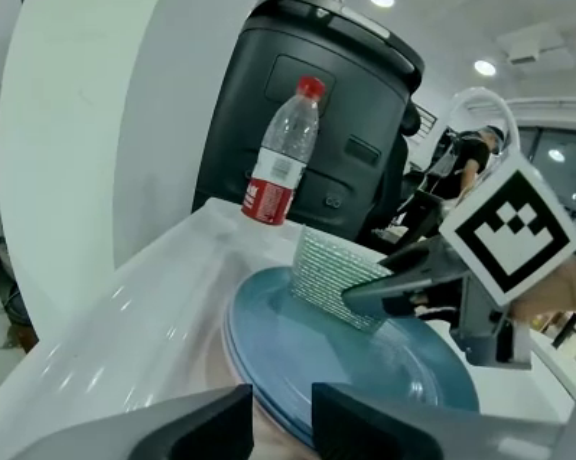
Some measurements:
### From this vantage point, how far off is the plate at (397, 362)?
It's about 159 millimetres away.

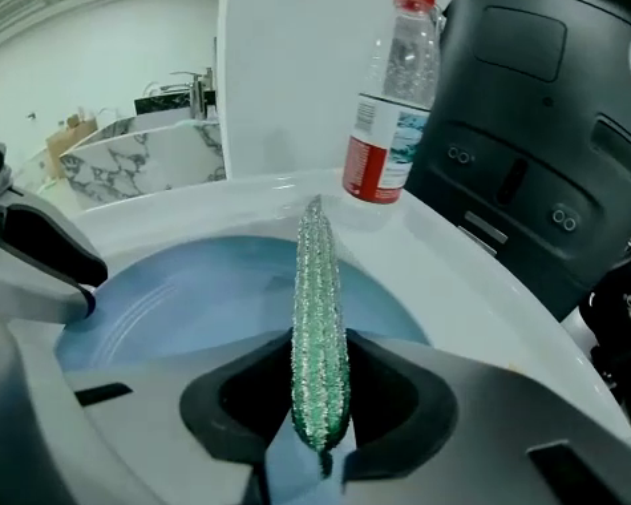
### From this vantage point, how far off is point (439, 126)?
It's about 339 millimetres away.

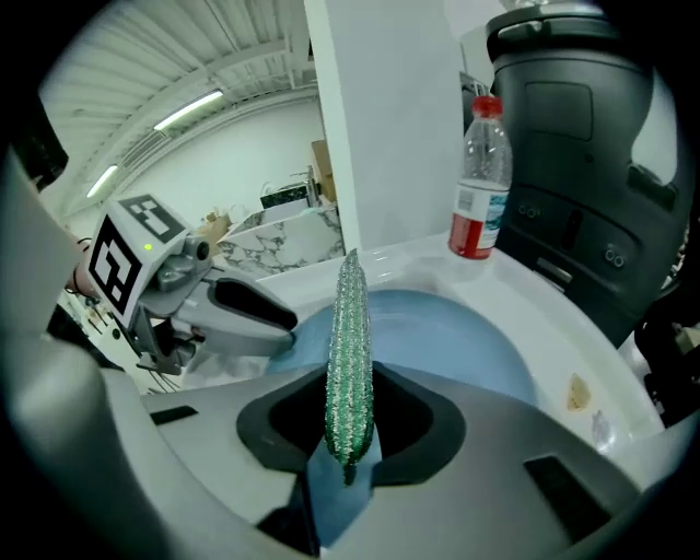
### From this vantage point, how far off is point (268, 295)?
It's about 173 millimetres away.

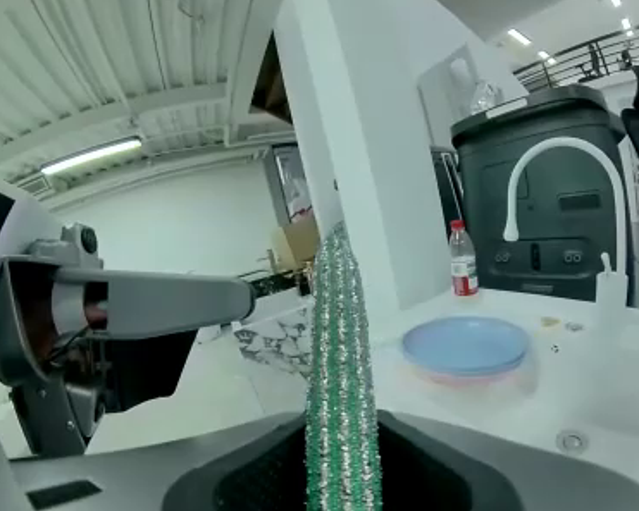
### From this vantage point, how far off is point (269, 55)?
It's about 2250 millimetres away.

